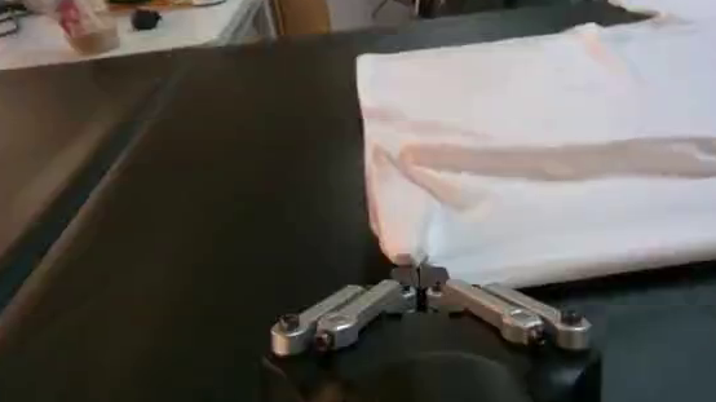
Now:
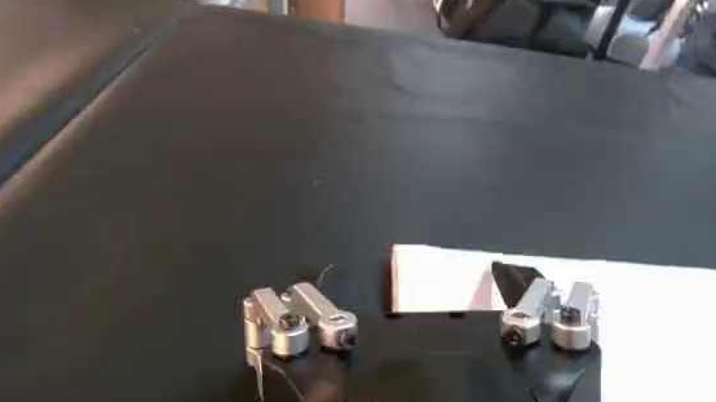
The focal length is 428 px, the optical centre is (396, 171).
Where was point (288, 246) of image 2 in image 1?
[297, 180]
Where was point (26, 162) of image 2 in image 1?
[105, 176]
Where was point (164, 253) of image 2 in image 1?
[212, 203]
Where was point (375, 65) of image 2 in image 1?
[346, 56]
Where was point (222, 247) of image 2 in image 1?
[251, 191]
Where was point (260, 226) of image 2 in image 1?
[275, 174]
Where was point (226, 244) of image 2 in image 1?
[253, 189]
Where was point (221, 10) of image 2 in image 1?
[218, 50]
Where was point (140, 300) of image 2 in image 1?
[202, 230]
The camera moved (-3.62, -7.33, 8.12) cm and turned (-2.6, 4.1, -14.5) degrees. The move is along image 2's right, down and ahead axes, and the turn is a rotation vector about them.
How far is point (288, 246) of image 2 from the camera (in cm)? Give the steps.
Same point in image 1: (297, 180)
Lens distortion: small
Corrected for the turn = (297, 180) rotated by (2.6, -4.1, 14.5) degrees = (268, 131)
Disparity in y = 131 − 246 = -115 px
Pixels from centre = 131 − 171 = -40 px
Depth = (focal length × move down − pixels from centre × move ahead) / disparity = (428 × (-7.33) − (-40) × 8.12) / (-115) = (-3137.24 − (-324.8)) / (-115) = -2812.44 / (-115) = 24.5 cm
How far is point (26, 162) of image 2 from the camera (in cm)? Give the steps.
Same point in image 1: (105, 176)
Lens distortion: small
Corrected for the turn = (105, 176) rotated by (2.6, -4.1, 14.5) degrees = (68, 75)
Disparity in y = 75 − 162 = -87 px
Pixels from centre = 75 − 171 = -96 px
Depth = (focal length × move down − pixels from centre × move ahead) / disparity = (428 × (-7.33) − (-96) × 8.12) / (-87) = (-3137.24 − (-779.52)) / (-87) = -2357.72 / (-87) = 27.1 cm
